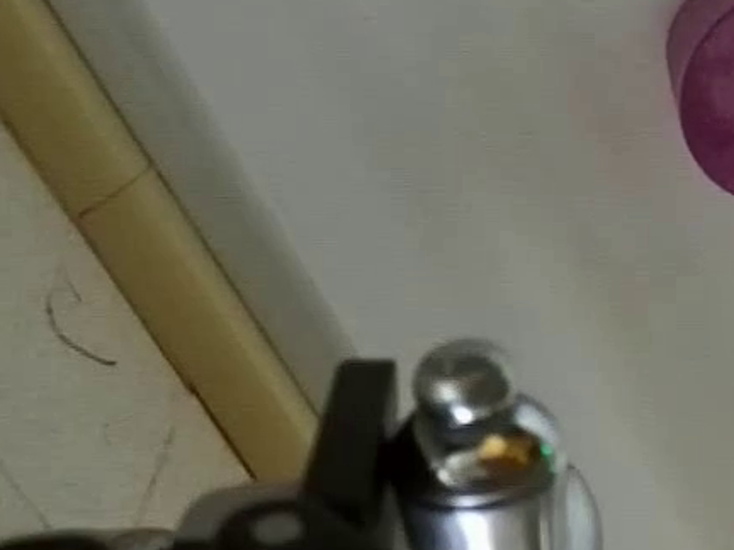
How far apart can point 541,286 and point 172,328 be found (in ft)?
0.694

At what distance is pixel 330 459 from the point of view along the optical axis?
130mm

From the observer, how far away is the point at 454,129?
0.503 metres

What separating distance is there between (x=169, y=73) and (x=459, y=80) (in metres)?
0.169

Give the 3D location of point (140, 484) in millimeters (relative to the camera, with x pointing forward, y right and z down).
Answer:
(312, -54, 51)

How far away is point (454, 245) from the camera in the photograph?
521 mm

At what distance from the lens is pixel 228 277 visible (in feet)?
1.209

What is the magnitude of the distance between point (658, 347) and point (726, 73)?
0.537 feet

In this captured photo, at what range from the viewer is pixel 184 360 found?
361 millimetres

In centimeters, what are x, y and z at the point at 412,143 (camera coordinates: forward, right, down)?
(50.6, 1.9, -5.3)

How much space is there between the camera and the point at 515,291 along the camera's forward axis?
52.7 cm

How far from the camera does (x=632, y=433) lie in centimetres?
55.0

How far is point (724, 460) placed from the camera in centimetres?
55.4

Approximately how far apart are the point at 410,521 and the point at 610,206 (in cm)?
38.1

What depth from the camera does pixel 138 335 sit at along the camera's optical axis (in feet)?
1.147

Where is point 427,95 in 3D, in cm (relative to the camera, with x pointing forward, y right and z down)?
(49.8, 2.5, -7.2)
